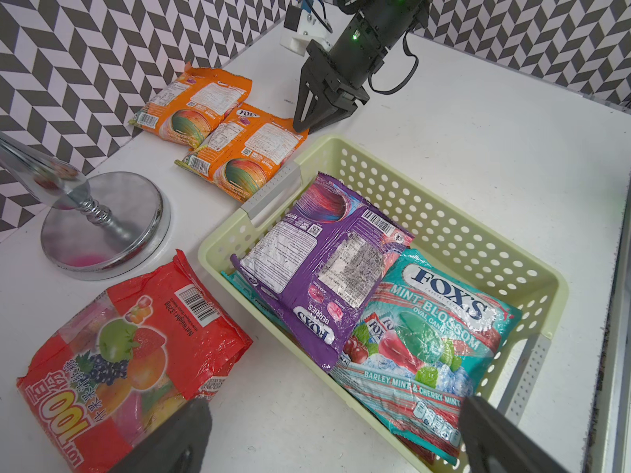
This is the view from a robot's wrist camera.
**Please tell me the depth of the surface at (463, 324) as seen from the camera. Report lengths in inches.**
~9.9 in

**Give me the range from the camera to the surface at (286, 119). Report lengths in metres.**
~0.454 m

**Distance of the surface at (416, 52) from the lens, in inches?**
~21.6 in

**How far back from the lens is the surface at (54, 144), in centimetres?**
~37.8 cm

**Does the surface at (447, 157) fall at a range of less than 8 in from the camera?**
No

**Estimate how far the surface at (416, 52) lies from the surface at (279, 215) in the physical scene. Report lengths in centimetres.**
~46.1 cm

